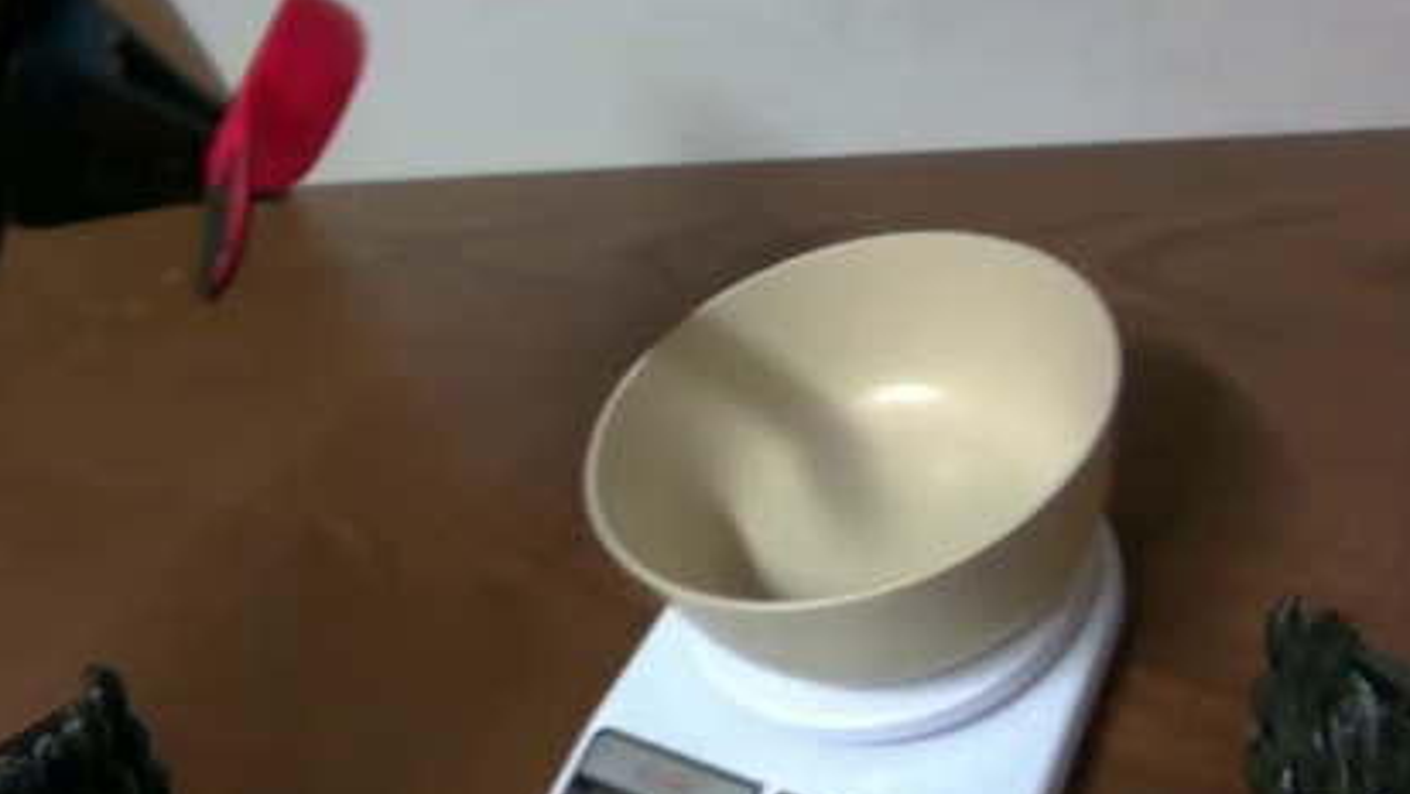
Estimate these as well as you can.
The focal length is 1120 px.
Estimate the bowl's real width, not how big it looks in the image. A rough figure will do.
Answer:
16 cm, roughly.
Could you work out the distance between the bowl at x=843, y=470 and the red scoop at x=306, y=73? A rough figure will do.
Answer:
Estimated: 23 cm.
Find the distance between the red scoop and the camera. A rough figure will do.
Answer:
The red scoop sits about 31 cm away.
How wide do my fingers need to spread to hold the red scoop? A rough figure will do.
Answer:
3 cm or so.
